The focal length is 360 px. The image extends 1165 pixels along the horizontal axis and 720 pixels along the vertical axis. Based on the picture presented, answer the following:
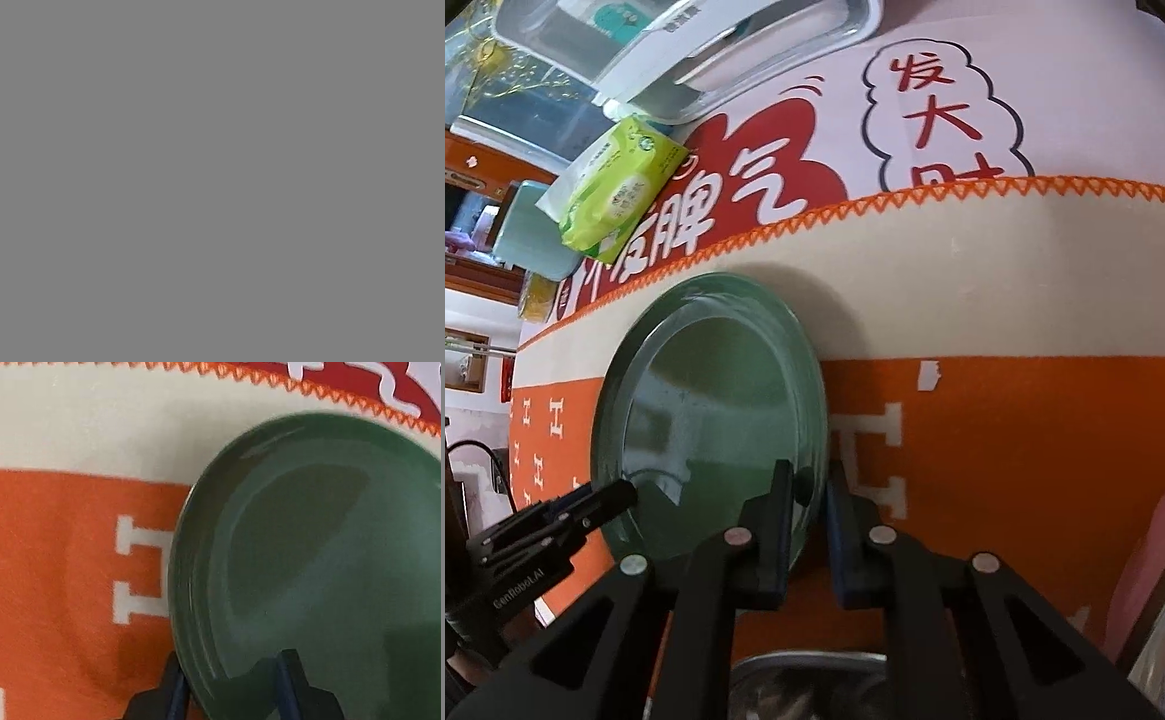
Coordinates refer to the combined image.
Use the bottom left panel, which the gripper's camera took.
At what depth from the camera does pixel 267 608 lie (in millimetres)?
134

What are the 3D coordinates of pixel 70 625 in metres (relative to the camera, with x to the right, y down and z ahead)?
(-0.060, 0.032, 0.132)

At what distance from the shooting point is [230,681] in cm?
11.9

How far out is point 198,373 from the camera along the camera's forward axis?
7.00 inches

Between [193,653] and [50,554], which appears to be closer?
[193,653]

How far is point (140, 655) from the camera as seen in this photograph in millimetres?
134

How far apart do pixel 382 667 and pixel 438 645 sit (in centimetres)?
3.6

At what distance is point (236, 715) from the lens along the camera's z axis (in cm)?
11.3

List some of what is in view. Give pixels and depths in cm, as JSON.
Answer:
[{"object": "dark green plate", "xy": [341, 578], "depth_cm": 14.6}]

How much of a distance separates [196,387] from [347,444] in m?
0.080

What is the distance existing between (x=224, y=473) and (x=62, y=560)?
0.241ft

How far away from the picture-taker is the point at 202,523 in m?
0.129

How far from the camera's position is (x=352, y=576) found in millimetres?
148

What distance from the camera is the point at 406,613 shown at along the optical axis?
15.1 centimetres

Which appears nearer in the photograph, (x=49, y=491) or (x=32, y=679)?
(x=32, y=679)

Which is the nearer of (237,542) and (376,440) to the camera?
(237,542)

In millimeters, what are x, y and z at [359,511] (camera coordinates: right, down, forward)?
(62, -14, 155)

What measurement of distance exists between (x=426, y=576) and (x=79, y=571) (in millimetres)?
160
